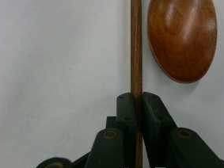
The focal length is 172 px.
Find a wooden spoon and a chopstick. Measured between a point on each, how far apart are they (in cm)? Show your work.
Wooden spoon: at (182, 41), depth ≈ 10.8 cm
Chopstick: at (135, 48), depth ≈ 9.5 cm
Offset in the image plane ≈ 3.1 cm
Depth offset = 10.8 - 9.5 = 1.3 cm
Straight-line distance = √(offset in the image plane² + depth offset²) = √(3.1² + 1.3²) = 3.4 cm
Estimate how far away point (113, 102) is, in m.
0.12
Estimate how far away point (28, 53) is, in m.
0.11
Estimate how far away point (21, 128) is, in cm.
11.7
